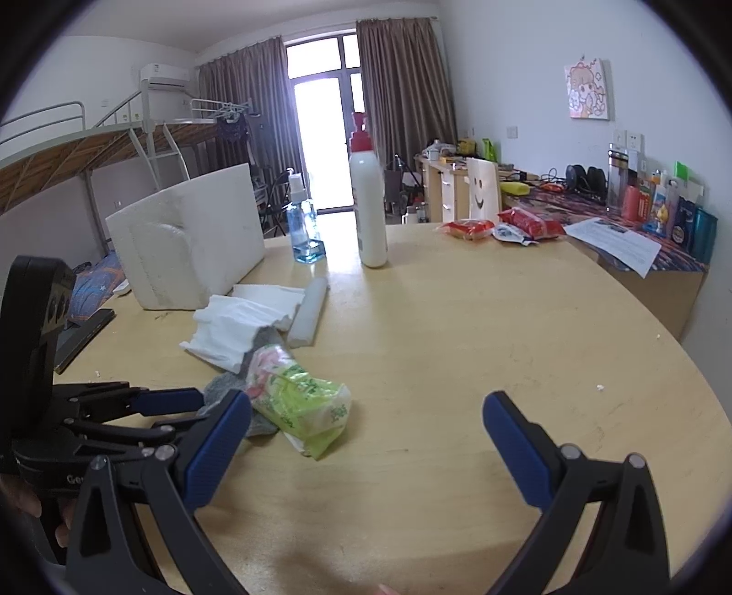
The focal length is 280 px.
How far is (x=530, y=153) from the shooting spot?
1343 millimetres

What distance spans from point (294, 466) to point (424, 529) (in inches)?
3.26

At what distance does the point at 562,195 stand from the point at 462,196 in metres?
0.76

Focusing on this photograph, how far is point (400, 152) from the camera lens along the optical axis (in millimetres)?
3048

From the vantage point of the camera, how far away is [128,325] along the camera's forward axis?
31.0 cm

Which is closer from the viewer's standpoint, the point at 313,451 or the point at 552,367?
the point at 313,451

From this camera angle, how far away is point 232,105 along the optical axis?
216.5cm

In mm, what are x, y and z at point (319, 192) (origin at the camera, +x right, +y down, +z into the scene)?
(-642, -1638, 3562)

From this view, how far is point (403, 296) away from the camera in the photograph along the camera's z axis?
0.29m

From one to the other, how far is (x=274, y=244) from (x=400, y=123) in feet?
10.72

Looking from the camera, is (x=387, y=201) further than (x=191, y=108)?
Yes

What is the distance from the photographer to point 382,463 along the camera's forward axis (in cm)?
14.4

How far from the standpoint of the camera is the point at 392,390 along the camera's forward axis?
0.625ft

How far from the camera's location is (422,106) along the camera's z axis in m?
2.72

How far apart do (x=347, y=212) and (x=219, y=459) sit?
3.78m

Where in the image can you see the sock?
(220, 389)

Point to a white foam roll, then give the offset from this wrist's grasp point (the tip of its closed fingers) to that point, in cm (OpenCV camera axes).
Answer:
(309,311), offset (-5.7, -3.6, 14.1)

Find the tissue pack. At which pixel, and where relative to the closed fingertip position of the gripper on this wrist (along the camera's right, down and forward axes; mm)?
[300, 396], offset (-38, 10, 19)

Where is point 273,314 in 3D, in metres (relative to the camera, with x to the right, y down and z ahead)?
(-0.086, 0.003, 0.250)

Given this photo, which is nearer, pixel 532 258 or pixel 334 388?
pixel 334 388
